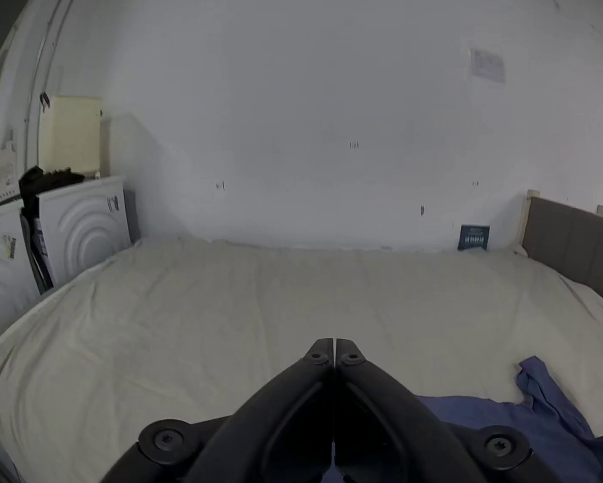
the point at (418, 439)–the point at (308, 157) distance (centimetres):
108
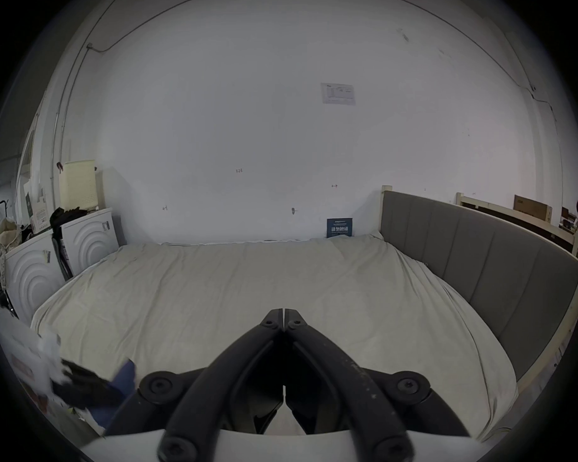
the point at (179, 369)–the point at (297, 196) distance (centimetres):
105
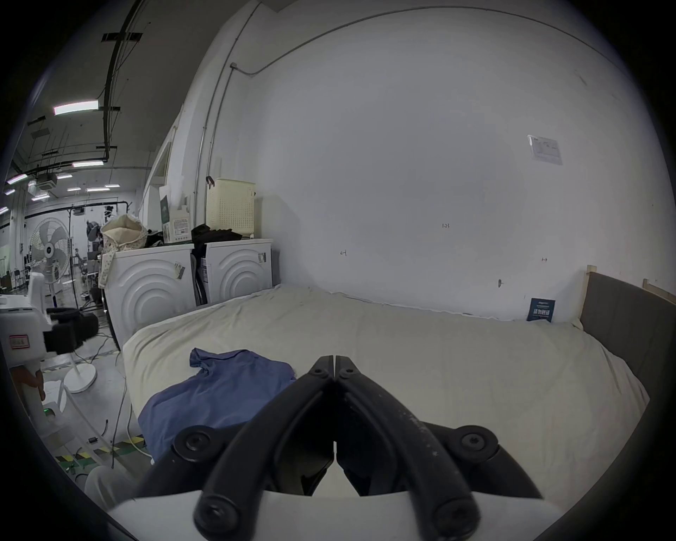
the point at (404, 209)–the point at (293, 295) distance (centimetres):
83
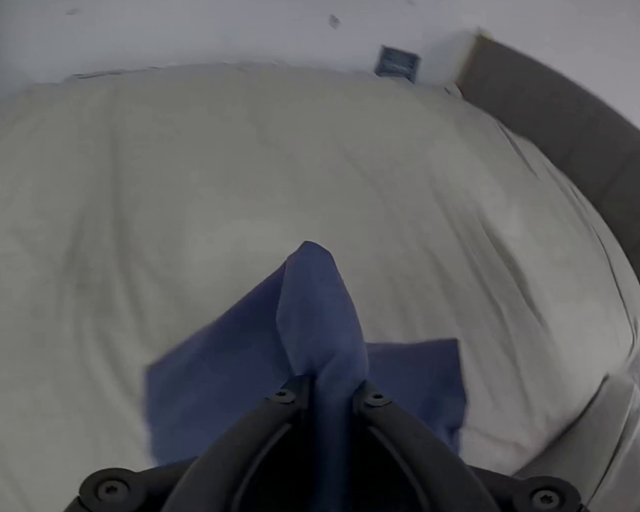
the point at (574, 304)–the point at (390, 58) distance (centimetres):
108
